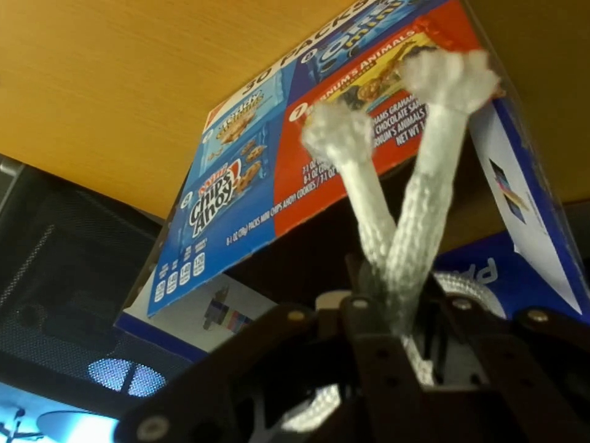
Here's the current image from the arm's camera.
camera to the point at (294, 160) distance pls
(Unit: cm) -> approx. 24.3 centimeters
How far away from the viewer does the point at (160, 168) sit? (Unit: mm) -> approx. 510 millimeters
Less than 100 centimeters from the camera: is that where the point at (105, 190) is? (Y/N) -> Y
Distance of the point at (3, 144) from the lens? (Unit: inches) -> approx. 20.1 inches
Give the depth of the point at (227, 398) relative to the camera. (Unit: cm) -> approx. 9.1 centimeters
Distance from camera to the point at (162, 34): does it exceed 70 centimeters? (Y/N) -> N
